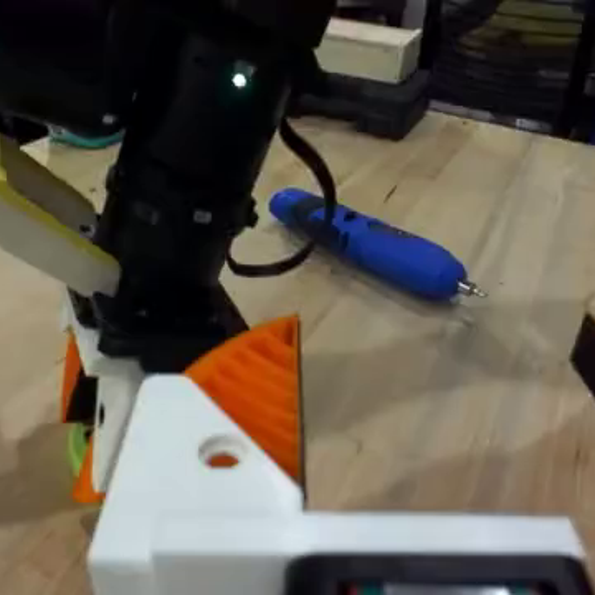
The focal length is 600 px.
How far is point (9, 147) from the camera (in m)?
0.228
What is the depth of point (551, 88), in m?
1.741
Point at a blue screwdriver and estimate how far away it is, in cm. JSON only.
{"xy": [387, 250], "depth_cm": 50.6}
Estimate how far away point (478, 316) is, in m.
0.498
